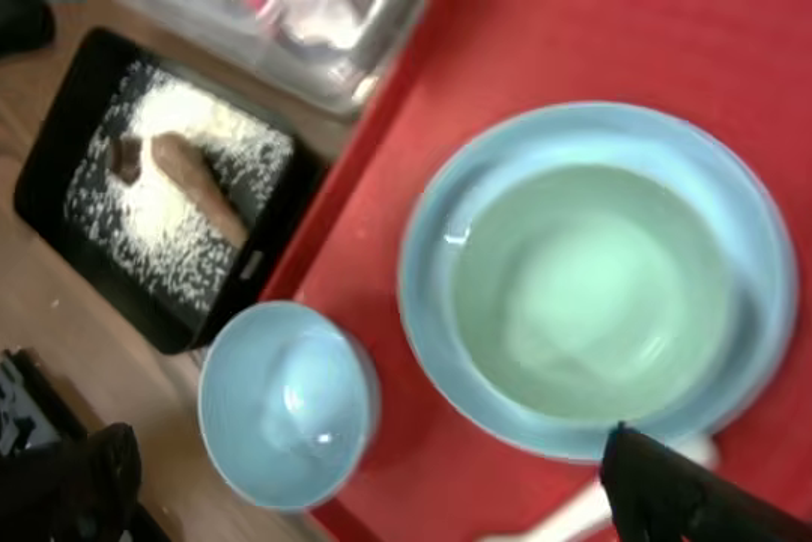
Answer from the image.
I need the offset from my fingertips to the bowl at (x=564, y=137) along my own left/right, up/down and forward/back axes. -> I'd say 4.3 in to the right, 1.0 in up and 8.4 in forward.
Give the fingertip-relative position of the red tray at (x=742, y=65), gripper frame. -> 7.5 in to the right, 2.5 in up and 7.9 in forward to get there.
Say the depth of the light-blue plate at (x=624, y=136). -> The depth is 10.2 in.
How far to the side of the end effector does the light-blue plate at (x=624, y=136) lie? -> 5.3 in to the right or so.
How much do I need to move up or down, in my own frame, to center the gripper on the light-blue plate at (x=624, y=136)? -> Looks like 1.1 in up.
